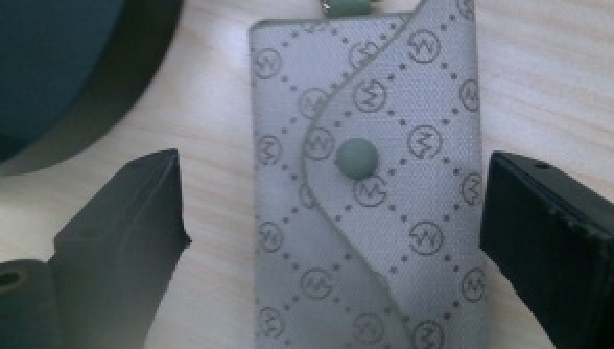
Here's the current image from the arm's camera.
Out of the spot at (222, 122) and the spot at (310, 341), the one further from the camera is the spot at (222, 122).
Measured point to point, the spot at (222, 122) and the spot at (310, 341) are 7.2 centimeters apart.
The spot at (36, 147) and the spot at (191, 82) sit about 5.0 centimeters from each other.
